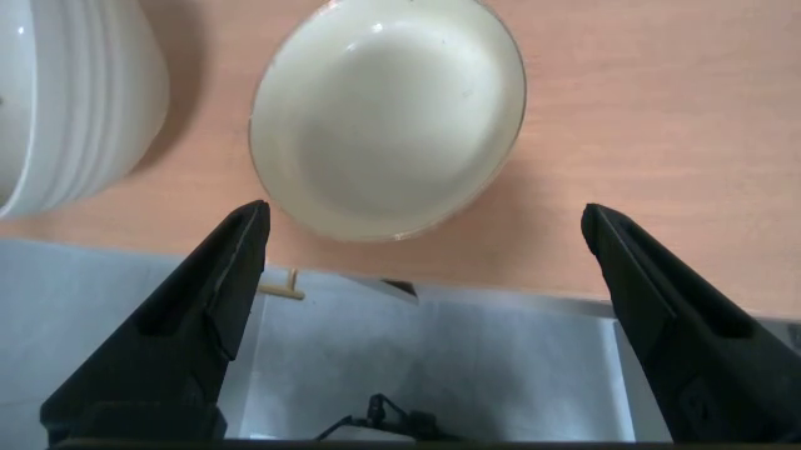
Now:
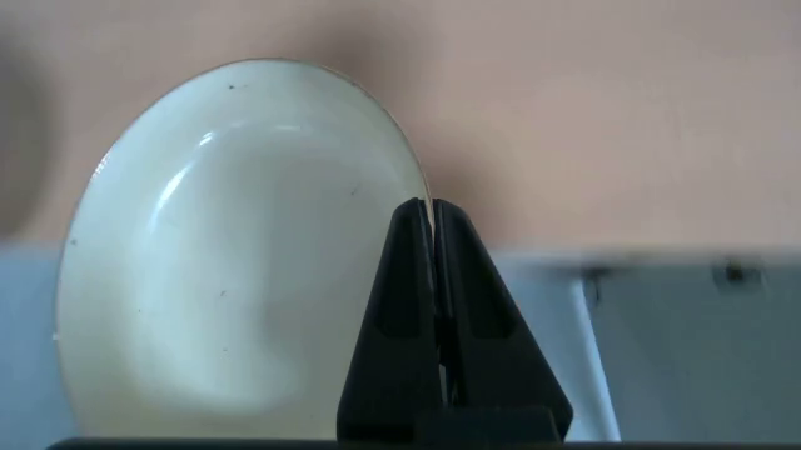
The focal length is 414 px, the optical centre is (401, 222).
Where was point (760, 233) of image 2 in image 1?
out of view
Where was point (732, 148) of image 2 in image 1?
out of view
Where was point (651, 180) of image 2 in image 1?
[764, 236]
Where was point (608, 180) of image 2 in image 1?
[713, 232]
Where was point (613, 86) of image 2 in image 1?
[719, 129]
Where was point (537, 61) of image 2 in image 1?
[632, 96]
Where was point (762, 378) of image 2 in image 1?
out of view
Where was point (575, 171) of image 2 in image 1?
[674, 219]
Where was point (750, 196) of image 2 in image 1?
out of view
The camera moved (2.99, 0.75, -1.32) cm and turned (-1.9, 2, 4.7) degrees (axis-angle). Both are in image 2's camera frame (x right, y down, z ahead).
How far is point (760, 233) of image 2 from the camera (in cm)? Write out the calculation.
In image 1: out of view, so can't triangulate
Depth by eye ≈ 17.4 cm
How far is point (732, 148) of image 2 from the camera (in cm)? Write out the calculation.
In image 1: out of view, so can't triangulate
Depth by eye ≈ 18.7 cm
